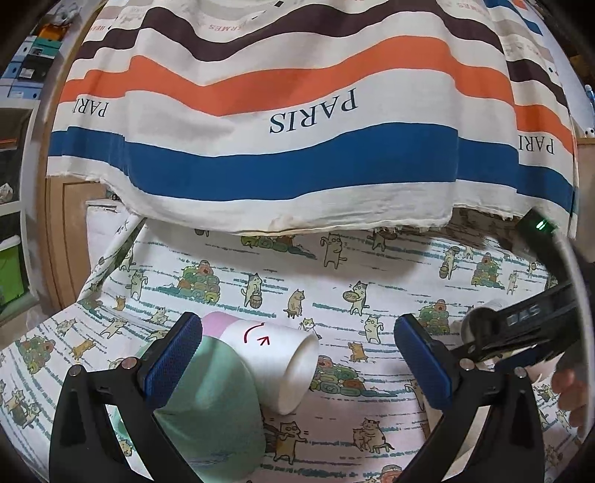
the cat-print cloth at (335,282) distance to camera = 33.4 cm
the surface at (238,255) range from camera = 33.4 cm
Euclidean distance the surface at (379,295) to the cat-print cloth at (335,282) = 7.4 cm
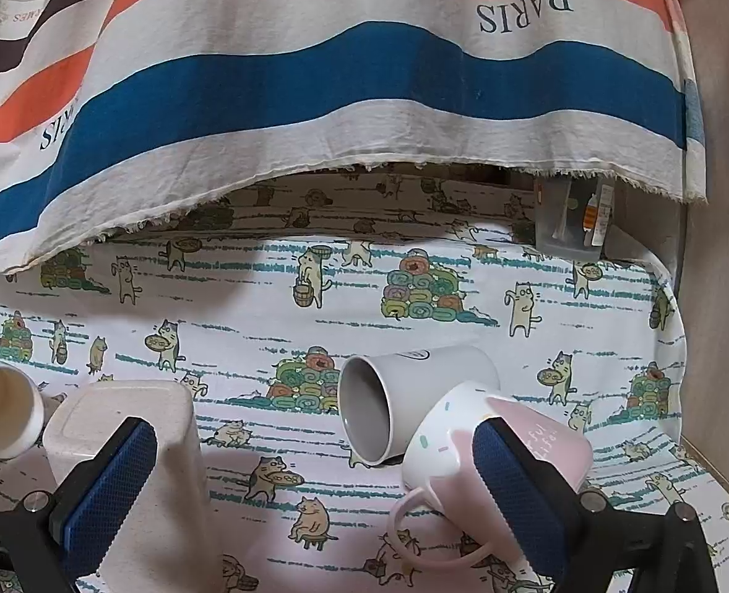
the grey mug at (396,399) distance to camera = 23.9 cm
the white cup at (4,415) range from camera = 21.2 cm
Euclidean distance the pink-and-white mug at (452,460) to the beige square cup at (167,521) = 14.2 cm
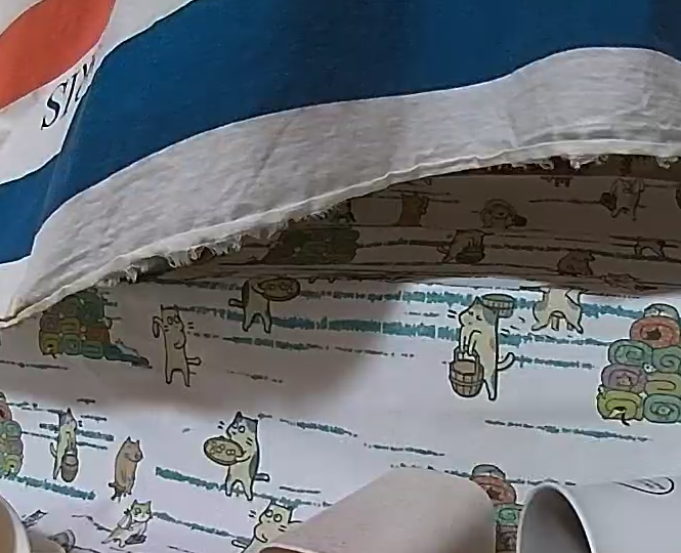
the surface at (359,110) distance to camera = 28.9 cm
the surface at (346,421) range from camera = 35.3 cm
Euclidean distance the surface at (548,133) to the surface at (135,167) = 18.3 cm
